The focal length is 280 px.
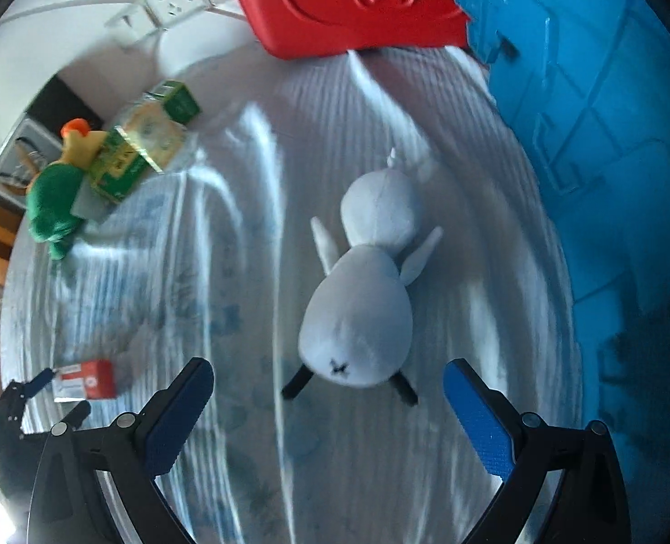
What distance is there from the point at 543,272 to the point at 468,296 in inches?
2.75

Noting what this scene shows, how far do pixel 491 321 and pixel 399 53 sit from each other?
32.1cm

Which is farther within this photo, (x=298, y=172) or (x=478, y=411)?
(x=298, y=172)

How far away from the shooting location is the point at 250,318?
180 mm

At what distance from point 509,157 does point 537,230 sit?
7.5 cm

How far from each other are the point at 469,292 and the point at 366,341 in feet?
0.313

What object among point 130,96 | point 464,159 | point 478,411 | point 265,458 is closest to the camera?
point 478,411

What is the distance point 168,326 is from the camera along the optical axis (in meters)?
0.184

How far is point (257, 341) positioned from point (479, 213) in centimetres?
18.6

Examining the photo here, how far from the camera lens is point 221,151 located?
22.8 cm

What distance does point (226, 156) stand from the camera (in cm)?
22.5

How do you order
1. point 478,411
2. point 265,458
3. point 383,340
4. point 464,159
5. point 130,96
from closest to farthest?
point 478,411
point 383,340
point 265,458
point 464,159
point 130,96

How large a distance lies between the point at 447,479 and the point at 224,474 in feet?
0.501

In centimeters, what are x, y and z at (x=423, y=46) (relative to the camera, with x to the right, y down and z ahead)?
(11.2, -28.3, 25.2)

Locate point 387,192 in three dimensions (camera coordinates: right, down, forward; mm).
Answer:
(29, -45, 151)

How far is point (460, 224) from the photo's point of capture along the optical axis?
185 millimetres

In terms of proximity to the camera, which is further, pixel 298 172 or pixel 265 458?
pixel 298 172

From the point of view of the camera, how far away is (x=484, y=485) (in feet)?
0.430

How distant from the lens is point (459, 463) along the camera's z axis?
139mm

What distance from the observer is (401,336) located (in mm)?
127

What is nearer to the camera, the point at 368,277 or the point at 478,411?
the point at 478,411

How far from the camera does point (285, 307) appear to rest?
180mm

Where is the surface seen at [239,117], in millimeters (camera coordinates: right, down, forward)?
(-98, -161, 246)
